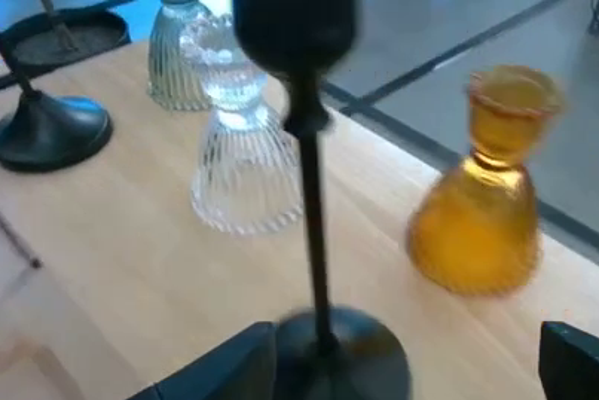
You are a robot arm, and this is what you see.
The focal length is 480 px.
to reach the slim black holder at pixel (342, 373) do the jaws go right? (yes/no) No
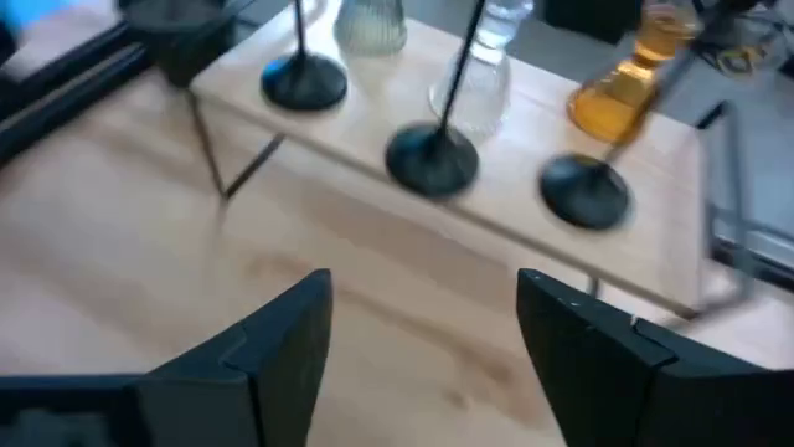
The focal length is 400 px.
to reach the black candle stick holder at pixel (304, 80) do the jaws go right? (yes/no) No
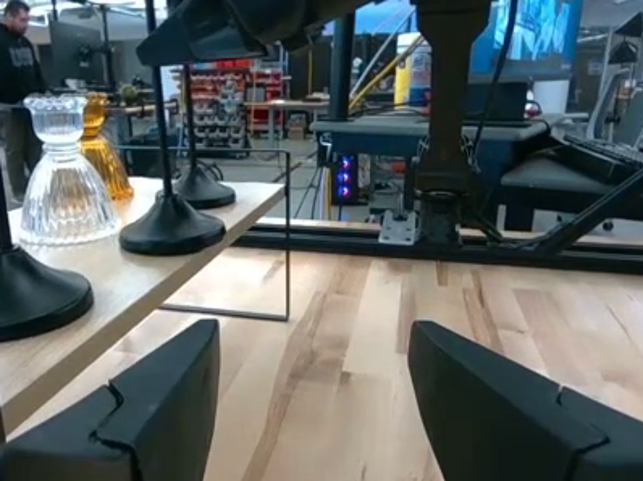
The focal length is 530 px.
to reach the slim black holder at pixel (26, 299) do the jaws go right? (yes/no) No
